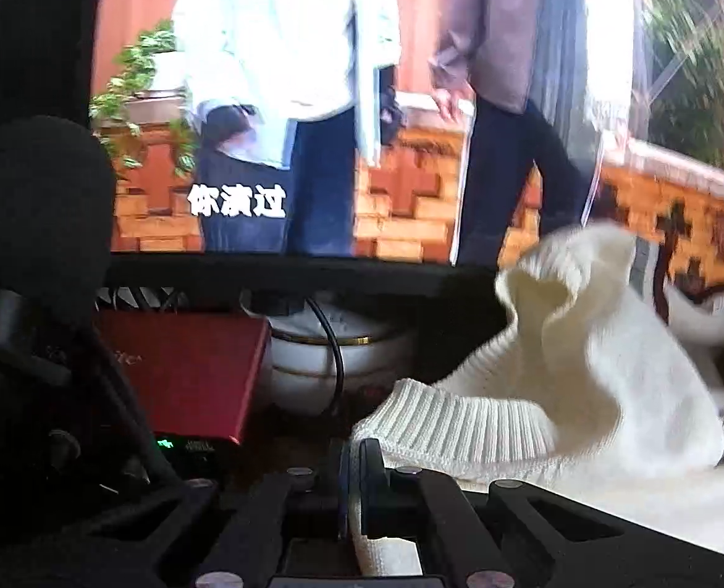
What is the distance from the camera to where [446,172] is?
0.834 feet

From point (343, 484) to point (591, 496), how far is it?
4.69 inches

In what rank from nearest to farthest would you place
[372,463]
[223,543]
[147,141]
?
[223,543] → [372,463] → [147,141]

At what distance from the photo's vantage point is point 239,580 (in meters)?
0.056

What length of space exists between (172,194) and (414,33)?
168mm

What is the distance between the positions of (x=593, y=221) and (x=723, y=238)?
0.420 feet

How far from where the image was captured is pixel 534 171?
25.1 centimetres

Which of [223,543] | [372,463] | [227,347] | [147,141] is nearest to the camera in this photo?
[223,543]

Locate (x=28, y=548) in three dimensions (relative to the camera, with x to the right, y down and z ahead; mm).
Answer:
(-56, 41, 53)

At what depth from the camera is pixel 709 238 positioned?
263 mm

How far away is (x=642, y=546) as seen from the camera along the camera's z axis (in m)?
0.059

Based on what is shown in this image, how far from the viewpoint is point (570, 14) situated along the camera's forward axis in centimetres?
22.3

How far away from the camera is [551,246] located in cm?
24.8

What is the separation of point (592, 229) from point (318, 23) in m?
0.200

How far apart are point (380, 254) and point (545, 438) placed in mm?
138

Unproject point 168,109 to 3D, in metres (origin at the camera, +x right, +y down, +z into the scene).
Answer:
(-0.111, -0.110, 0.239)

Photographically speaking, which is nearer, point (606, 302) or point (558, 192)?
point (606, 302)

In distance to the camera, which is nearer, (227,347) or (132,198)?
(227,347)

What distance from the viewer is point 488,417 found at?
180 mm

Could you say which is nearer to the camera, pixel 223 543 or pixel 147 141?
pixel 223 543

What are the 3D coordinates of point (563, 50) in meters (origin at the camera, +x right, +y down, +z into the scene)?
(0.119, -0.148, 0.230)

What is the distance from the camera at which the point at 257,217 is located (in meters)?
0.257

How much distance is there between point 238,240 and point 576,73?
22.5cm
